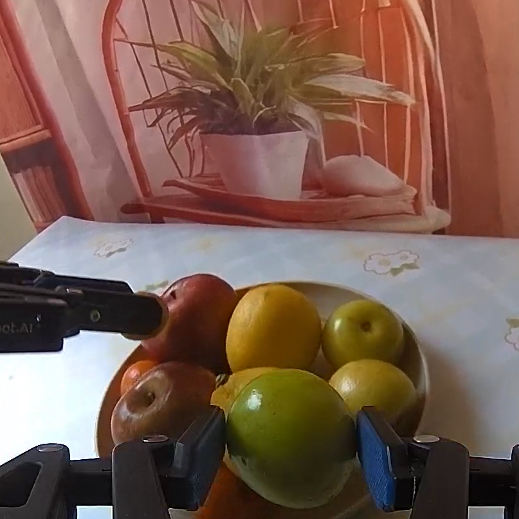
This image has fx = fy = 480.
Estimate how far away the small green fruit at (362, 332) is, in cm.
27.3
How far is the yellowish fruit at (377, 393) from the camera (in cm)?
24.0
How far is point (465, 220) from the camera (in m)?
0.50
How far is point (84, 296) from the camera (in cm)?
18.6
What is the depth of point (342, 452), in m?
0.13
